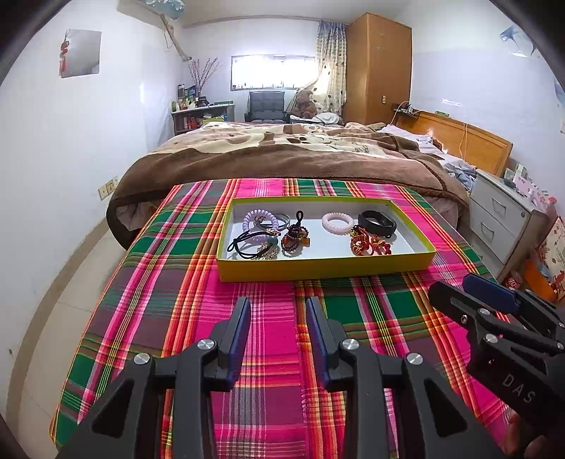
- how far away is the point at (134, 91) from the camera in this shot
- 124 centimetres
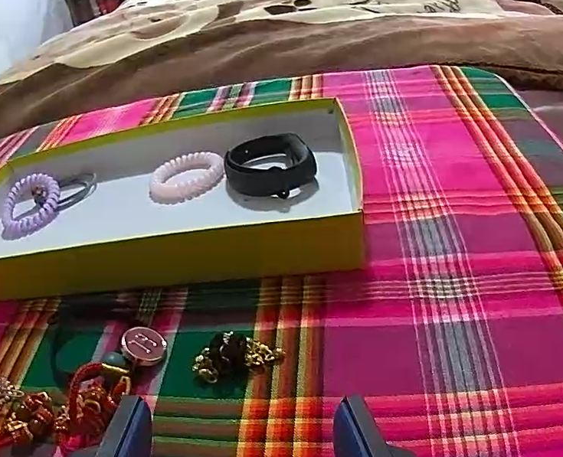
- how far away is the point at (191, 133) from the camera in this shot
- 34 centimetres
